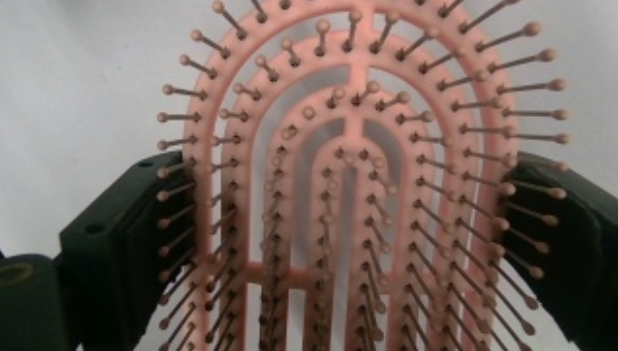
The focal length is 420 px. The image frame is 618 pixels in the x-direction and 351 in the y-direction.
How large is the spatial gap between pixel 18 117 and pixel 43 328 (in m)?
0.121

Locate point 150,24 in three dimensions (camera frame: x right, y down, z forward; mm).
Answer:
(-51, -49, 134)

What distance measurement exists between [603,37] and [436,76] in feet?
0.273

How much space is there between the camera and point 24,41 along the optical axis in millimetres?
138

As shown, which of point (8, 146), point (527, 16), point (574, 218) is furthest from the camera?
point (8, 146)

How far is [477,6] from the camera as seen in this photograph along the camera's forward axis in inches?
4.97

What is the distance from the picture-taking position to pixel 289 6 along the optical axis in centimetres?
7.7

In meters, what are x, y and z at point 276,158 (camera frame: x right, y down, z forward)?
(-0.007, -0.004, 0.084)

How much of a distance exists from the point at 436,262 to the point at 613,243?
0.097 ft

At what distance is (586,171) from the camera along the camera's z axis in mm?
134

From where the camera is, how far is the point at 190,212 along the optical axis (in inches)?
3.44

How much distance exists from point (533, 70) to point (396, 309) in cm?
8.9

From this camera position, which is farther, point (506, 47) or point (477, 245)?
point (506, 47)

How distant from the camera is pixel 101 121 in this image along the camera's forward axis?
14.2 cm

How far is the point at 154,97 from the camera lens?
0.455 ft

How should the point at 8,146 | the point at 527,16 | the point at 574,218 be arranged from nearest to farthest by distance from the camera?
1. the point at 574,218
2. the point at 527,16
3. the point at 8,146

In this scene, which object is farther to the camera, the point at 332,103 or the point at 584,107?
the point at 584,107

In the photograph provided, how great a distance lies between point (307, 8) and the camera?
0.252ft

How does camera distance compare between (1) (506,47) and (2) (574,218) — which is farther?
(1) (506,47)

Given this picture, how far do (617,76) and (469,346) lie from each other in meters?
0.099

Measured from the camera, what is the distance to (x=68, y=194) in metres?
0.148

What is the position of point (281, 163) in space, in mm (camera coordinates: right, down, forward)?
(-5, -2, 84)

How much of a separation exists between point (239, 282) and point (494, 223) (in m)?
0.054
